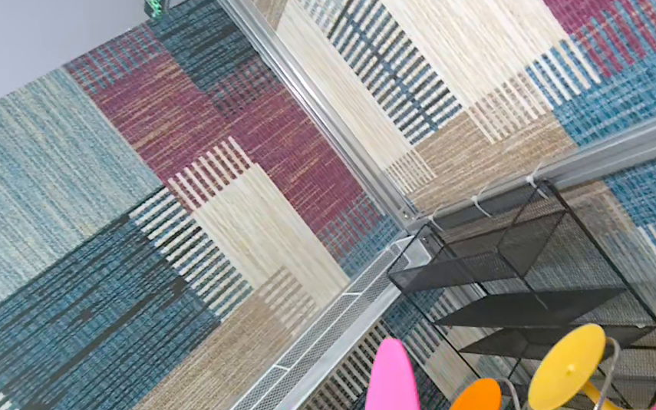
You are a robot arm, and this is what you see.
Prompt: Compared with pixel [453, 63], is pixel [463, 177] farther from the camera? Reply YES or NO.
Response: YES

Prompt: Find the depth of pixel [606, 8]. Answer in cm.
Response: 48.9

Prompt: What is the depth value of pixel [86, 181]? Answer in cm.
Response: 85.3

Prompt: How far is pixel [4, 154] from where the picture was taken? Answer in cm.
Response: 82.5

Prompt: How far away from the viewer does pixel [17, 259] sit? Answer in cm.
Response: 80.2

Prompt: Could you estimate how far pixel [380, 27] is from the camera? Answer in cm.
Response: 74.8

